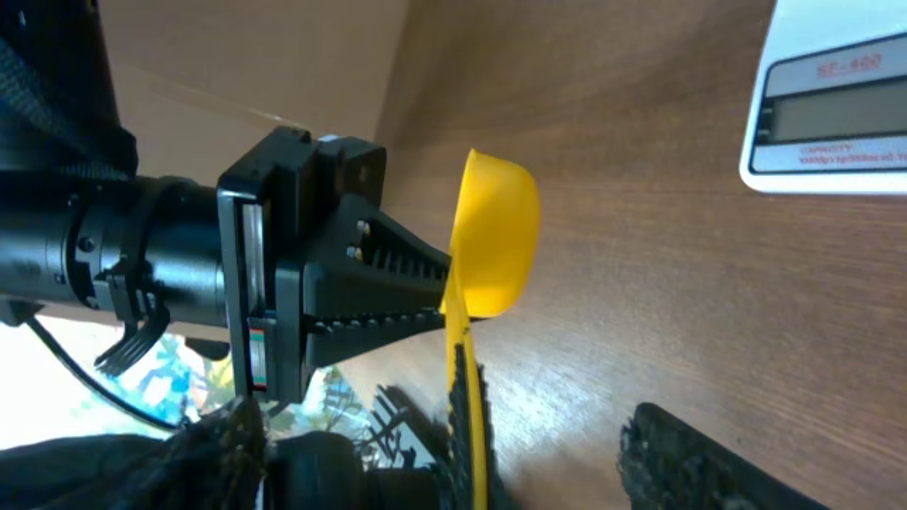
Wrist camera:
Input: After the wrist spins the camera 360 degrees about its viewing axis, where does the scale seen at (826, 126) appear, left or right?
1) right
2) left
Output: 1
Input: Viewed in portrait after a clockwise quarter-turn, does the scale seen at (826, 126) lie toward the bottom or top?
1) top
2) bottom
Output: 2
